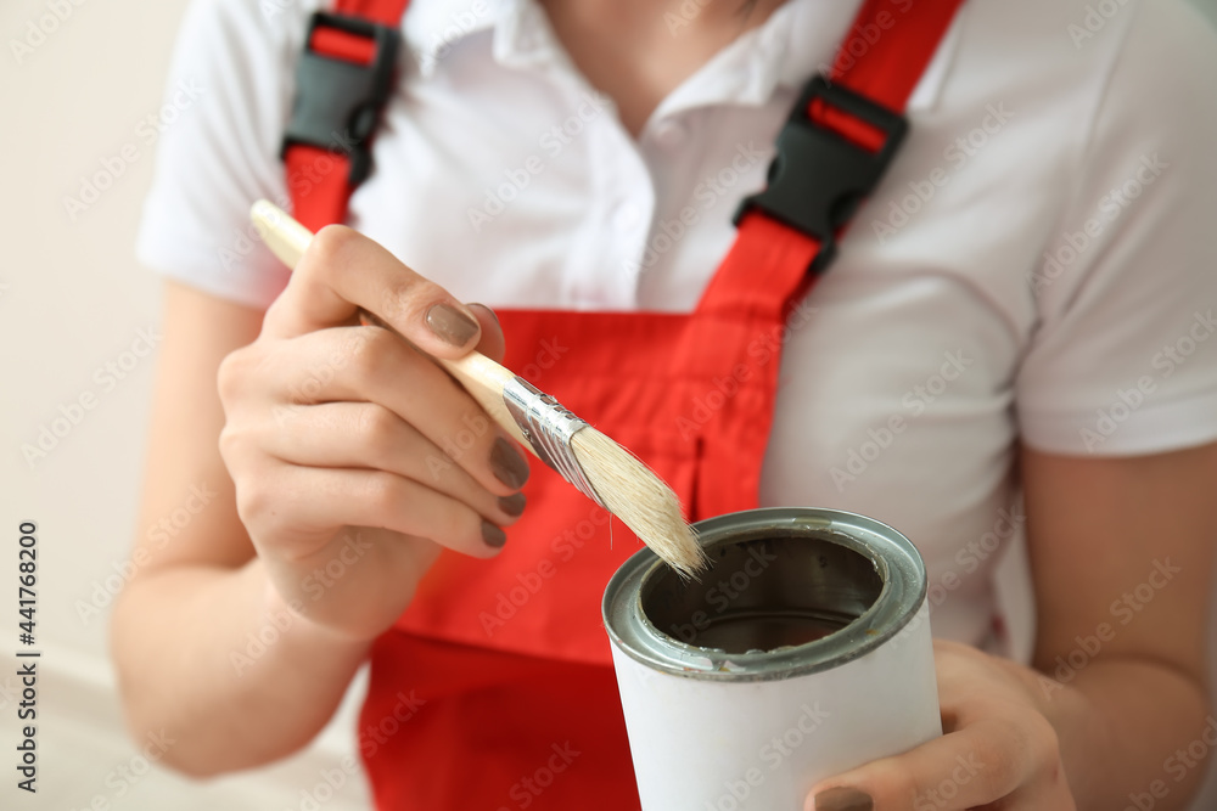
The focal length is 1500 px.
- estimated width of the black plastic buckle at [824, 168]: 4.2cm
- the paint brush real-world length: 17.1cm
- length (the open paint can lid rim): 9.0cm
